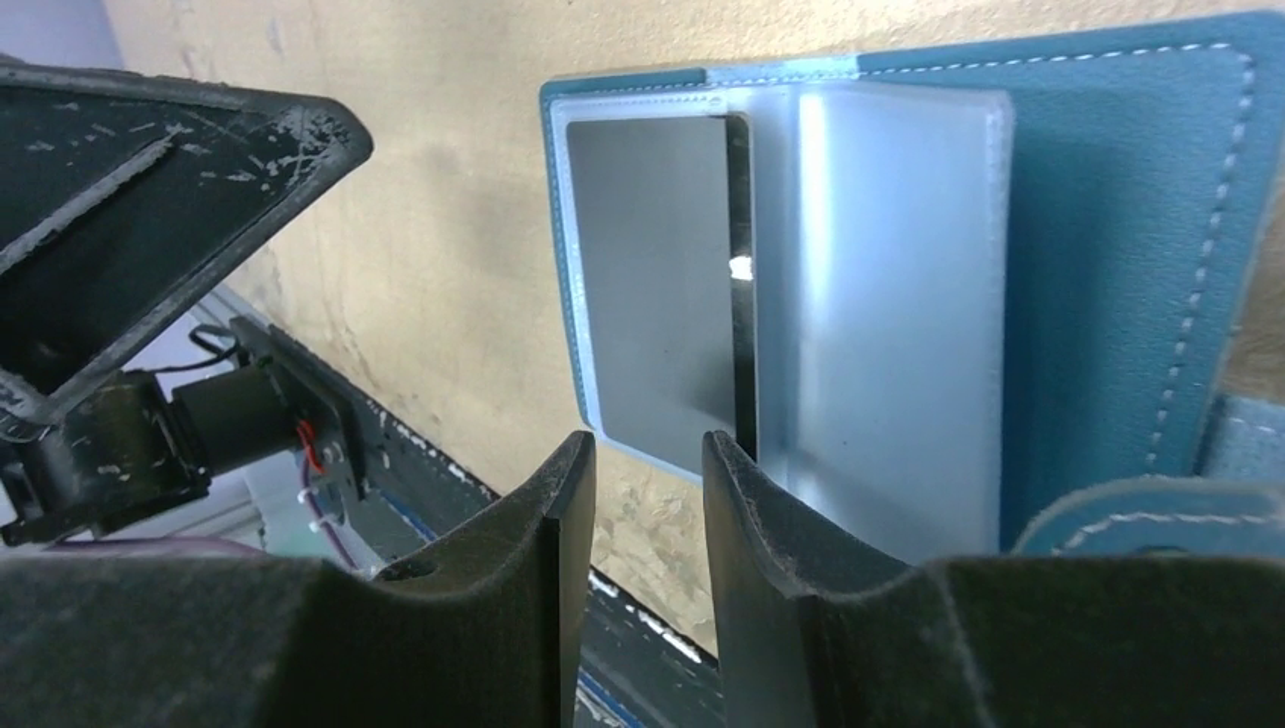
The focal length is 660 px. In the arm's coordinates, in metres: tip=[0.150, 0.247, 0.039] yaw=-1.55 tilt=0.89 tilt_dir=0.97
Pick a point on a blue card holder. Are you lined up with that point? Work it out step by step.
Blue card holder: at (1149, 102)
Going straight down, the gripper lands at: (692, 419)
Error right in the image ≈ 0.073 m
Error up in the image ≈ 0.073 m
Image right, in the arm's axes = (cos(yaw), sin(yaw)) = (cos(-1.55), sin(-1.55)) = (0.021, -1.000)
Image up, in the arm's axes = (-sin(yaw), cos(yaw)) = (1.000, 0.021)
Move = error right · image right + error up · image up = 0.073 · (0.021, -1.000) + 0.073 · (1.000, 0.021) = (0.075, -0.071) m
New position = tip + move = (0.150, 0.247) + (0.075, -0.071) = (0.225, 0.176) m
Distance to move = √(0.075² + (-0.071)²) = 0.103 m
Lined up (within 0.02 m)? 0.103 ≥ 0.02, so no
